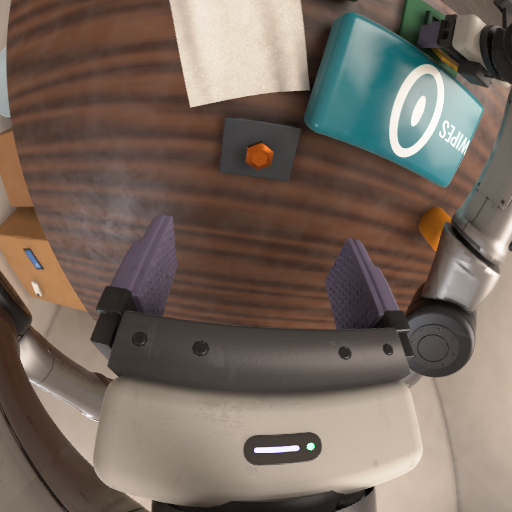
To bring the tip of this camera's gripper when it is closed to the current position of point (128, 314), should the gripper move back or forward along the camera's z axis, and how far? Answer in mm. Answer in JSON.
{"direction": "back", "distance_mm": 70}

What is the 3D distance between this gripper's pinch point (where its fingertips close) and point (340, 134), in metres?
0.22

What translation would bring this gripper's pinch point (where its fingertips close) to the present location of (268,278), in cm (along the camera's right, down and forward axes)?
(2.7, 5.3, 39.6)

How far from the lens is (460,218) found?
159 mm

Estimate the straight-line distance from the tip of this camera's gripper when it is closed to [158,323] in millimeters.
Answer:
79

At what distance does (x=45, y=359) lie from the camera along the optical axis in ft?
0.59

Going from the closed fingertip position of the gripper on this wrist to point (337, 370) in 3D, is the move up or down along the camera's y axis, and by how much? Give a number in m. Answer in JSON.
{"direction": "down", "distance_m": 0.036}

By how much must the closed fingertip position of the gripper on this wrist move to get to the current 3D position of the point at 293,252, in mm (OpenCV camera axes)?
(76, -5, 342)

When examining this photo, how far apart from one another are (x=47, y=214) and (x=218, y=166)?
0.43 meters

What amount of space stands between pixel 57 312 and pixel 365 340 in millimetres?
2266

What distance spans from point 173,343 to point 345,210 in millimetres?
408

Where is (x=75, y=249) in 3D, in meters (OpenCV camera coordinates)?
(-0.448, -0.016, 0.455)

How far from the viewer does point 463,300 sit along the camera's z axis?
162 millimetres

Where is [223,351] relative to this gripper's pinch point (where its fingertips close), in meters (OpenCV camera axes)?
(-0.010, 0.028, -0.072)

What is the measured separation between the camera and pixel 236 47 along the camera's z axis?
219 mm

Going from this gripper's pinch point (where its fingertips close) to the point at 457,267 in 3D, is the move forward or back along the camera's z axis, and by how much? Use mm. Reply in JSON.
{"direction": "forward", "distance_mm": 31}

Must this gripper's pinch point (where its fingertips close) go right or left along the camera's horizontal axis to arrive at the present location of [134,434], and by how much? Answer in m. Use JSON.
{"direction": "left", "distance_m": 0.029}

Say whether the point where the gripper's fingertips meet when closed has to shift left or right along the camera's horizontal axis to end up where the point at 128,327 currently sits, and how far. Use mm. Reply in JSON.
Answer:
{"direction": "left", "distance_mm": 38}

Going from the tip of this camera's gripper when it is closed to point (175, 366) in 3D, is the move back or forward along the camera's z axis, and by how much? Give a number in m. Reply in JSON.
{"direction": "back", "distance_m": 0.078}

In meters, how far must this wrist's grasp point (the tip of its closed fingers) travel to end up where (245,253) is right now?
0.34
